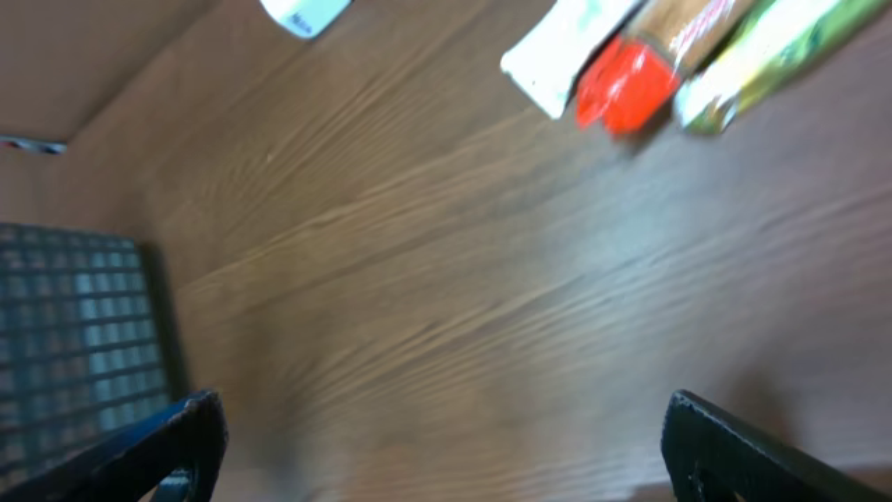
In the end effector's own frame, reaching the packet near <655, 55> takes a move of one hundred forty-nine millimetres right, sixty-four millimetres up and two hundred seventy-three millimetres forward.
